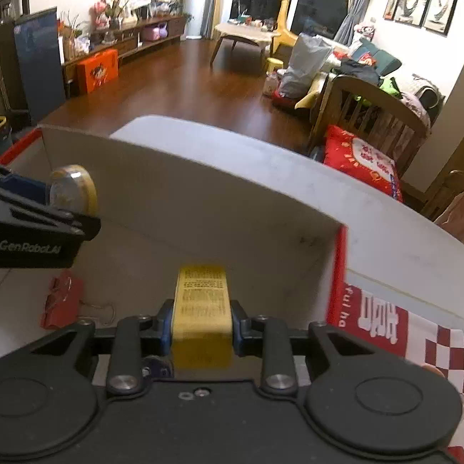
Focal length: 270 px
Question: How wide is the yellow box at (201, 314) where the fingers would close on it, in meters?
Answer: 0.027 meters.

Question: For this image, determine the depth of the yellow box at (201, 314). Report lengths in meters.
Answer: 0.115 meters.

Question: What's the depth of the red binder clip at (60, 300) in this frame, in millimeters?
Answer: 202 millimeters.

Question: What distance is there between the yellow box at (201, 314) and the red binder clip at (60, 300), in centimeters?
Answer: 15.1 centimeters.

